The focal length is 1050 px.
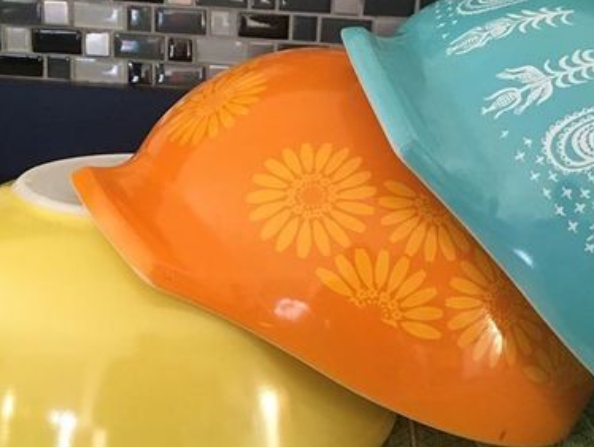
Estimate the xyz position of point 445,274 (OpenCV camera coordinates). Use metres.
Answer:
(0.07, 0.02, 0.50)

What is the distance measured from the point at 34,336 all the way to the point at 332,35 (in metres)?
0.60

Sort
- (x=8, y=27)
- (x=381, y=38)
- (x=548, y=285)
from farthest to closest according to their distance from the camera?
1. (x=8, y=27)
2. (x=381, y=38)
3. (x=548, y=285)

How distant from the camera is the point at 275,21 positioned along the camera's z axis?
3.36ft

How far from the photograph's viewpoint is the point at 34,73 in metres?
1.06

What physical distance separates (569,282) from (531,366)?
58 mm

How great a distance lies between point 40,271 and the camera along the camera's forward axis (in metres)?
0.51

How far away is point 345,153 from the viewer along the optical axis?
0.52 m

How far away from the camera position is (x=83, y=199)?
0.54 m

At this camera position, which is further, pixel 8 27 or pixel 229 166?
pixel 8 27

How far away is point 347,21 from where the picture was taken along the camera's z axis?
3.34 feet

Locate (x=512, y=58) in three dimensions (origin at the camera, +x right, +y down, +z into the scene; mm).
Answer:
(103, -79, 506)

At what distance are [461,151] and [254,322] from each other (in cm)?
13

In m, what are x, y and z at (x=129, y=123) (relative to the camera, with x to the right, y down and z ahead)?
(-0.17, -0.10, 1.05)

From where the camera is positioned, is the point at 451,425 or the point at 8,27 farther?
the point at 8,27

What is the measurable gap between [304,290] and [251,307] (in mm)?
27

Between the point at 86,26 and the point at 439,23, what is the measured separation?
57 centimetres

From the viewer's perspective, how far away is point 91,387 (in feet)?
1.61

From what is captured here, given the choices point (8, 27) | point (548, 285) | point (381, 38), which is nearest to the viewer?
point (548, 285)

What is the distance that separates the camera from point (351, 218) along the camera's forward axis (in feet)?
1.66

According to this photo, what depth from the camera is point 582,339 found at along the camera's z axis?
1.59ft

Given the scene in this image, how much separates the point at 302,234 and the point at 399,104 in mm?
78
